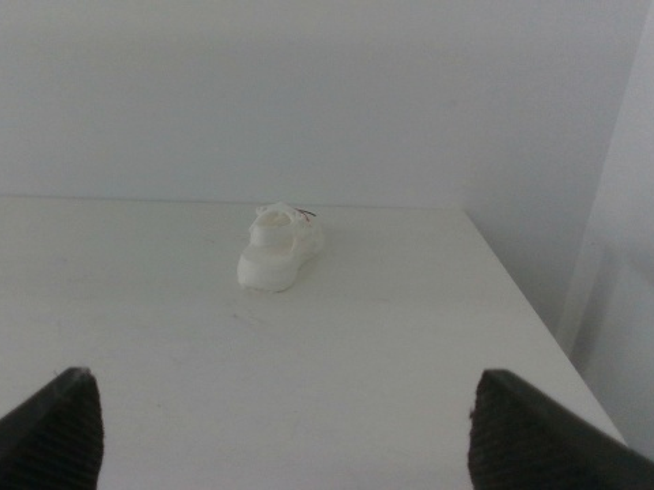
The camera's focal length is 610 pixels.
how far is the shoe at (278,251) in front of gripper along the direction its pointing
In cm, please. 35.7cm
